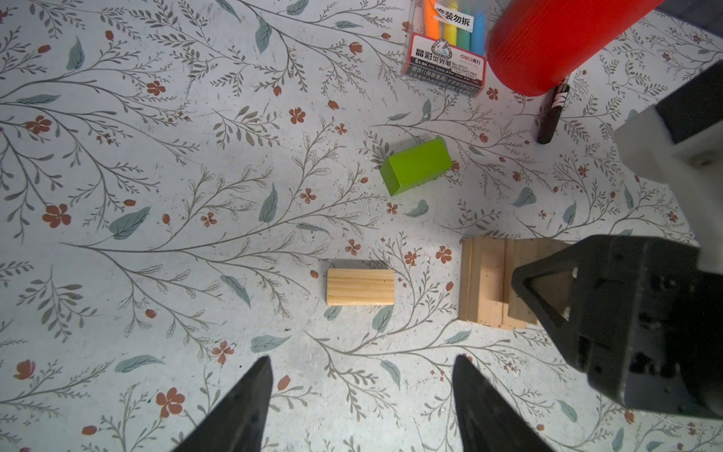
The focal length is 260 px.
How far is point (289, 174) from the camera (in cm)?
24.4
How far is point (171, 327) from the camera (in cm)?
20.2
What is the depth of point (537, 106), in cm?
32.1
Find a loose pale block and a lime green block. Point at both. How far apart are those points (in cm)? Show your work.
Loose pale block: pixel (360, 286), depth ≈ 22.1 cm
Lime green block: pixel (416, 166), depth ≈ 23.9 cm
Gap across the image ≈ 11.5 cm
Depth gap = 23.9 - 22.1 = 1.8 cm
Straight-line distance = sqrt(gap across the image^2 + depth gap^2) = sqrt(11.5^2 + 1.8^2) = 11.6 cm
